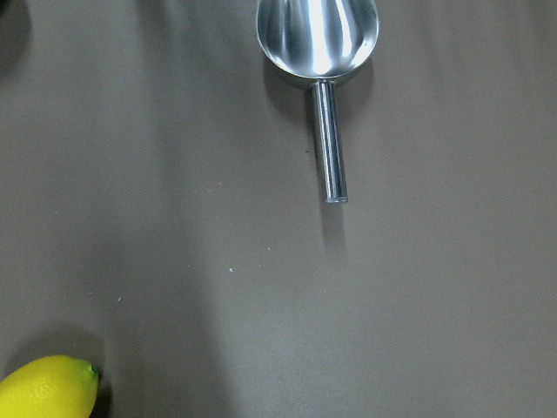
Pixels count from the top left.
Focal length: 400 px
- What depth does the camera see the point at (467,275) at? Reply in plain English.
- I'd estimate 35.3cm.
- depth of the point at (542,361)
Reply in plain English.
- That's 35.4cm.
- Checking: how far is the point at (517,358) from my camera right now? Reply in plain English.
- About 35.3cm from the camera.
- How far into the scene is the point at (251,357), counting from the camera? Reply in plain English.
- I'd estimate 34.5cm.
- Estimate how far from the lens the point at (250,201) is. Reply in plain English.
- Looks like 34.7cm.
- Estimate the distance between the camera and the point at (356,328). Reply in plain English.
- It's 34.8cm away.
